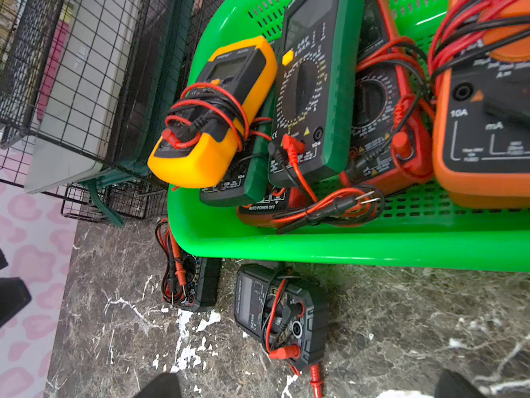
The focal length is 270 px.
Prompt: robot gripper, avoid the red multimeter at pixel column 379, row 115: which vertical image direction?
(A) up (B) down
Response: (B) down

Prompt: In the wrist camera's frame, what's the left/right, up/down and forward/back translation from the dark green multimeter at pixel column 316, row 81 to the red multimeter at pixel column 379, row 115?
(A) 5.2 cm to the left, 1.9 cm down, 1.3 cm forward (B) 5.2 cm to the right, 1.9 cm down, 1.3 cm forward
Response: (B) 5.2 cm to the right, 1.9 cm down, 1.3 cm forward

